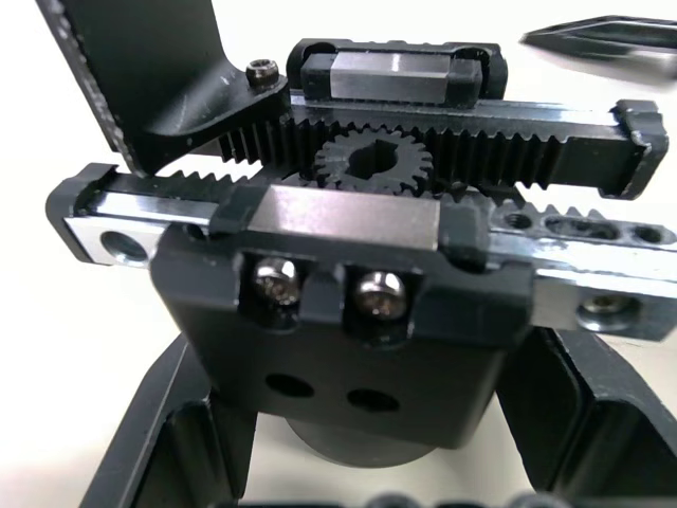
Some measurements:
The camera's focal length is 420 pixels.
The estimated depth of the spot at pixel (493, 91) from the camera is 0.072 metres.
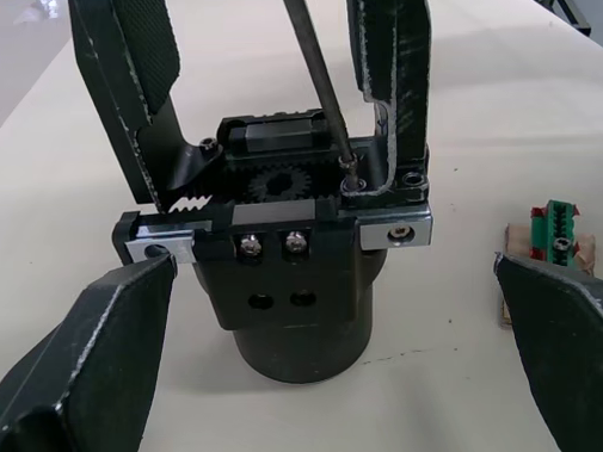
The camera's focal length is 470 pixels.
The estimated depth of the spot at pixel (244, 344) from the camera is 0.138 metres.
